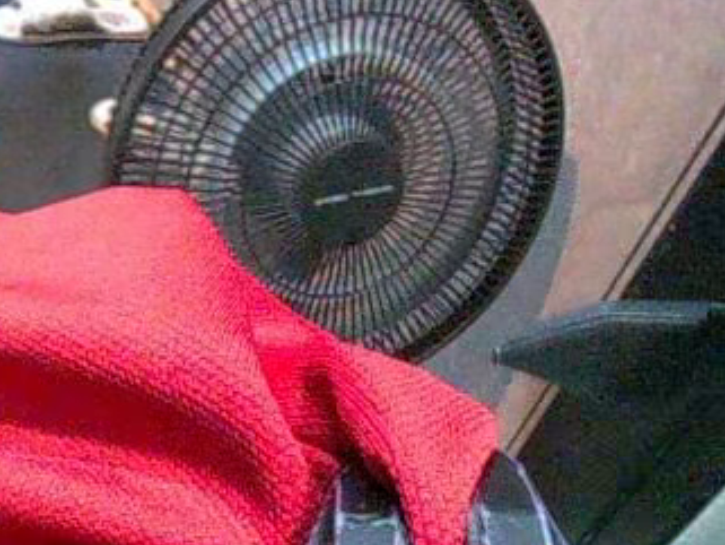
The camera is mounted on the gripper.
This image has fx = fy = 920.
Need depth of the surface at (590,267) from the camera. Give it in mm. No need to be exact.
729
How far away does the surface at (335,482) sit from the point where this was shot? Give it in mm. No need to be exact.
92
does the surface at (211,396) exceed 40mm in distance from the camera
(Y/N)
Y
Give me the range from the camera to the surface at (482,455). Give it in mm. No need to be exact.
93
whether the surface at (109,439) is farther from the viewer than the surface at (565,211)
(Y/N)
N
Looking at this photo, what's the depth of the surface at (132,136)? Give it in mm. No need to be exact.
519
